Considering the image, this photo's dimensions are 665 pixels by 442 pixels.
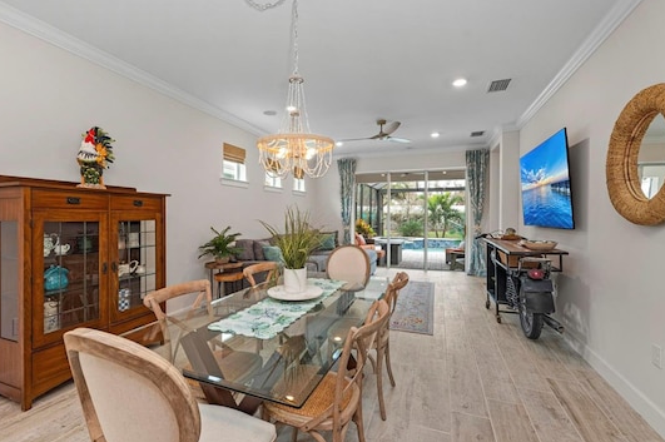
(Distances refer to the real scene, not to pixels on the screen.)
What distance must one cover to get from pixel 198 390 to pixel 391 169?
21.6 feet

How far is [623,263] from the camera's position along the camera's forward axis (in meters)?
2.50

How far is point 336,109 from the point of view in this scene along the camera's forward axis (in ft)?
14.7

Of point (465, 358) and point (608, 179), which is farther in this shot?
point (465, 358)

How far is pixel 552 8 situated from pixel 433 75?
121cm

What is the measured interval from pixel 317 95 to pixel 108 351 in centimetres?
371

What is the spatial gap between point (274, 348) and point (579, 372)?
2.61 m

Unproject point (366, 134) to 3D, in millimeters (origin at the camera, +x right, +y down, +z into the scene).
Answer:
(580, -1550, 5900)

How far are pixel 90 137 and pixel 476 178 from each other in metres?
6.58

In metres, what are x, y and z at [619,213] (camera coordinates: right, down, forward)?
(1.99, -0.06, 2.44)

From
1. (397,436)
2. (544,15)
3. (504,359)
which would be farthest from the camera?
(504,359)

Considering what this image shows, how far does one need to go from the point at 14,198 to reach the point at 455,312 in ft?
14.9

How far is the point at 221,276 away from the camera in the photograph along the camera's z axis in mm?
3960

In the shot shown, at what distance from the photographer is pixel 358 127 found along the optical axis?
5.38m

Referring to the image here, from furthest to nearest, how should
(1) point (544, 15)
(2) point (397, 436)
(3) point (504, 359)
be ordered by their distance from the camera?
(3) point (504, 359)
(1) point (544, 15)
(2) point (397, 436)

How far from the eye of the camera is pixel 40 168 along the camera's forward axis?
2.41 m

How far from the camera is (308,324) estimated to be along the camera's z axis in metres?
1.85

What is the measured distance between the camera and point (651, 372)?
2.18m

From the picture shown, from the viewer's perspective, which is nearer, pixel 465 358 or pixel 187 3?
pixel 187 3

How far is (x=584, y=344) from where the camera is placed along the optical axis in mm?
3046

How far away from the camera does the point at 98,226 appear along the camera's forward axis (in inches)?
96.8

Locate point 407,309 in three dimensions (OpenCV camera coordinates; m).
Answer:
(0.97, 1.17, 4.43)

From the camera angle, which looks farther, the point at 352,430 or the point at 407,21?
the point at 407,21
